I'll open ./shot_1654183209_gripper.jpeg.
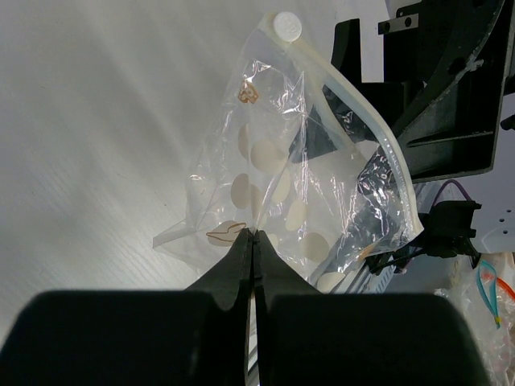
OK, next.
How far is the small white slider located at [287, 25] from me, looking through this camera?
0.162 m.
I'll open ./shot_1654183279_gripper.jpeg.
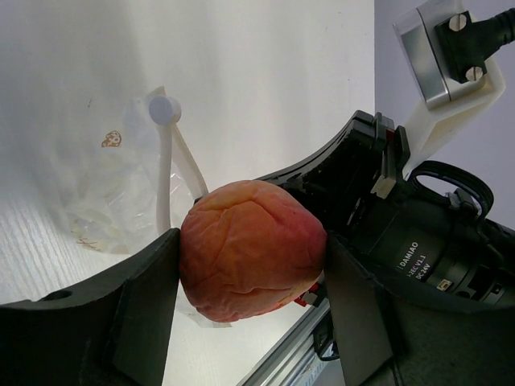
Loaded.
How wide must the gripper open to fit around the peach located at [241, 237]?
0.062 m.
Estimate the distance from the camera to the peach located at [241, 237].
0.121 m.
